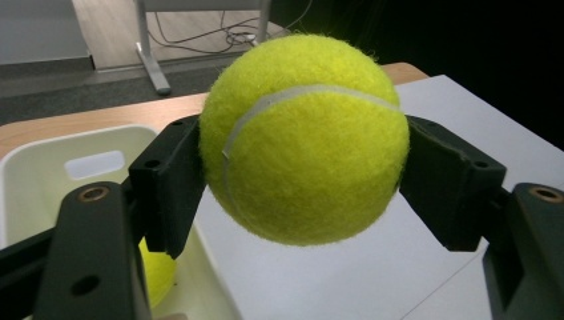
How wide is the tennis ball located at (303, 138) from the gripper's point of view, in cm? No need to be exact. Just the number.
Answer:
7
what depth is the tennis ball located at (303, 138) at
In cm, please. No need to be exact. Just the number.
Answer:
8
